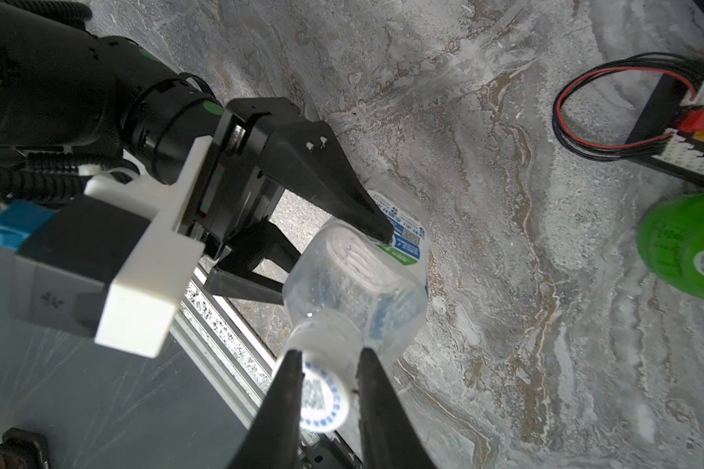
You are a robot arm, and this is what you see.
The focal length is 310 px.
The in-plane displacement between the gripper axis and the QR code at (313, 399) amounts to one centimetre left and one centimetre down.
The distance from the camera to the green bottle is nineteen centimetres.
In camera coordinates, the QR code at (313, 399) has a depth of ten centimetres.
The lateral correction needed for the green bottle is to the right.
